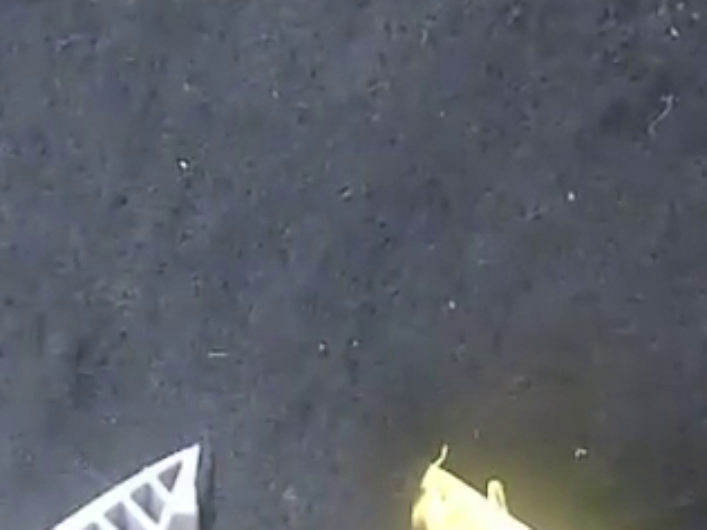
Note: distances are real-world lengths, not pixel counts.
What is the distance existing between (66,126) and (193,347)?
0.044m

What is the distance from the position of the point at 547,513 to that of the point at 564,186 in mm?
51

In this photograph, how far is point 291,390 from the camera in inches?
6.45

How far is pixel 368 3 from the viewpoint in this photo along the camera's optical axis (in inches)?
6.63

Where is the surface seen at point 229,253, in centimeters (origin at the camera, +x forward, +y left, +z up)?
(16.8, 2.1, 0.2)

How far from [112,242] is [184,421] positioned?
1.29 inches

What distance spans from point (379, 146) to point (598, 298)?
0.042m

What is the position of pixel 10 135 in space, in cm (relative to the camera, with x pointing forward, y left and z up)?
(17.6, 6.0, 2.2)

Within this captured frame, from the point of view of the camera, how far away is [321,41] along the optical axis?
0.555ft

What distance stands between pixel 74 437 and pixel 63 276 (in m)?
0.027

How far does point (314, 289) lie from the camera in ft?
0.541

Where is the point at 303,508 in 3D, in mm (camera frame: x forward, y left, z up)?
(161, 8, -39)

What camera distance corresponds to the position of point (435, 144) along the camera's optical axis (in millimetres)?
164

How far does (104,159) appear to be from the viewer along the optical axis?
0.173 metres

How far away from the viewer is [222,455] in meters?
0.165

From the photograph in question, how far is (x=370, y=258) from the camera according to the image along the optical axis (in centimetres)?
16.4

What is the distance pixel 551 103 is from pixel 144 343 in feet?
0.250

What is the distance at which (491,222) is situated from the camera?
0.531 feet
